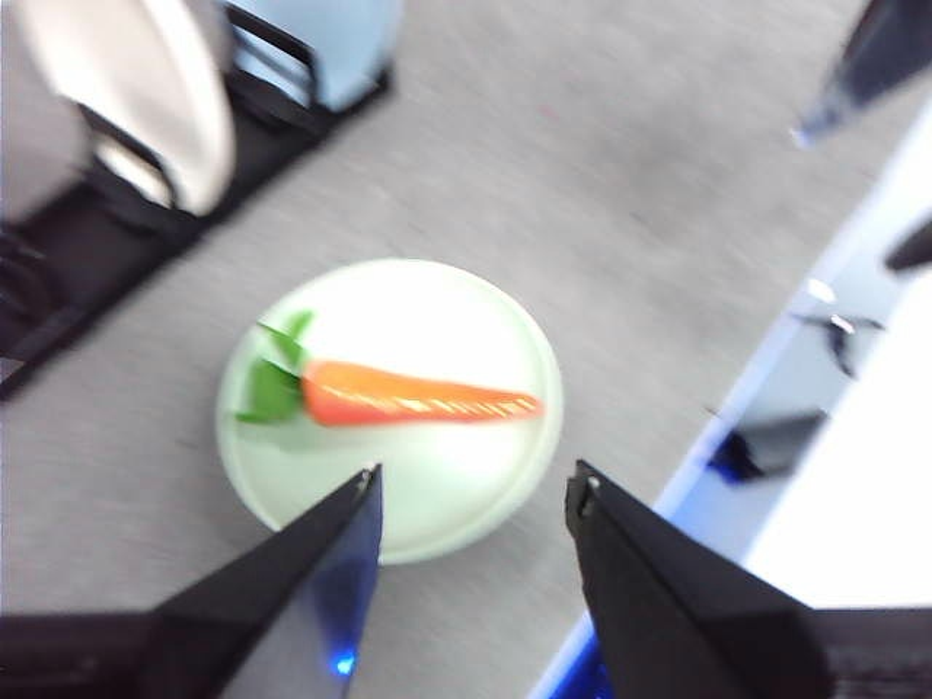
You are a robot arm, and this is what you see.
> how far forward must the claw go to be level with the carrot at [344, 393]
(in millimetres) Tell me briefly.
About 253 millimeters, forward only.
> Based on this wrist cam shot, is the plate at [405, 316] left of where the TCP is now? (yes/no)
yes
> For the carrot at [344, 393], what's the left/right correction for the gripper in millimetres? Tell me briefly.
Maybe 80 millimeters left.
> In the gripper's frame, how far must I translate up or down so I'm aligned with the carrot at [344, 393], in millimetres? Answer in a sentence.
Move 94 millimeters down.
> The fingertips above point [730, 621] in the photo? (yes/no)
Yes.
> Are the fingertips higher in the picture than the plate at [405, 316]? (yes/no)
No.
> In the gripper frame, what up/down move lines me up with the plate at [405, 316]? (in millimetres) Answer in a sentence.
Shift 65 millimeters down.
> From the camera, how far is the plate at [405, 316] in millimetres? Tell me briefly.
Close to 454 millimeters.
